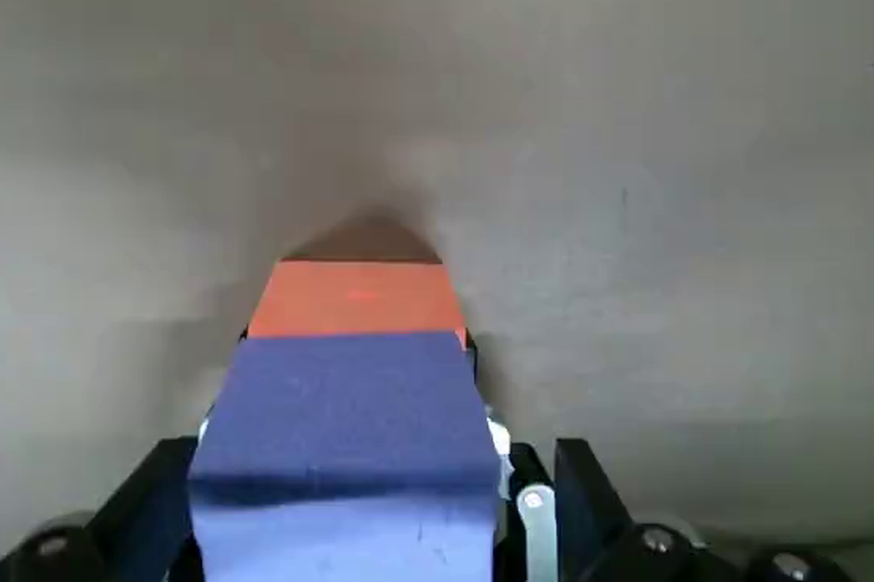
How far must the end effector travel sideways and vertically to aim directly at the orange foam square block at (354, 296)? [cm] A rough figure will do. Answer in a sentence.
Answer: Before approaching the orange foam square block at (354, 296), the arm must first move 1 cm to the left and 3 cm up.
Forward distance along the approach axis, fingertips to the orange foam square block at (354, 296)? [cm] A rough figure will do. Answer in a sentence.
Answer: Along the tool axis, the orange foam square block at (354, 296) sits beyond the tool tip by 4 cm.
